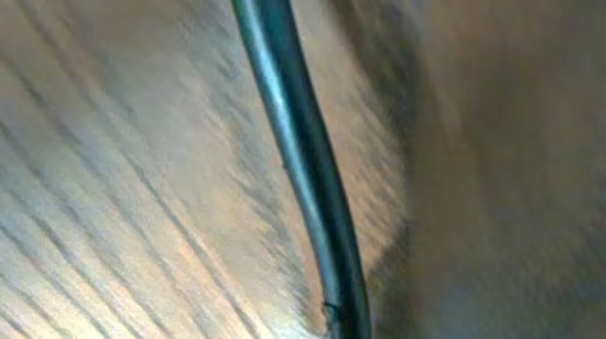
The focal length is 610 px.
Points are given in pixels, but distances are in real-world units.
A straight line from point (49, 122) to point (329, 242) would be 3.5 cm long.
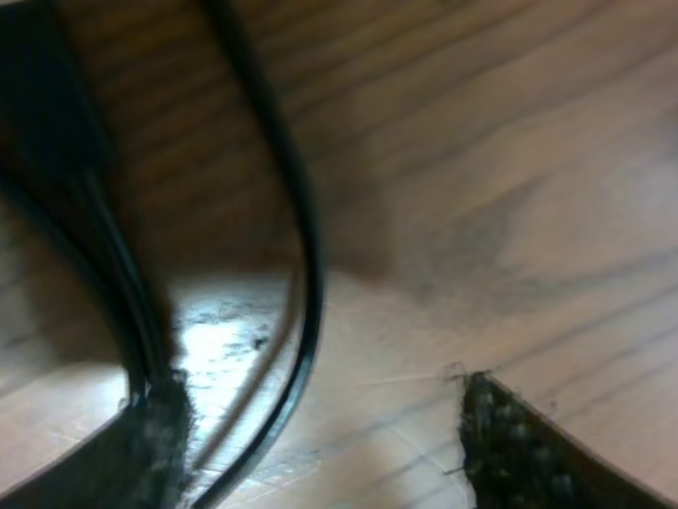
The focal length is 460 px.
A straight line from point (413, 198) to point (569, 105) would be 4.7 cm long.
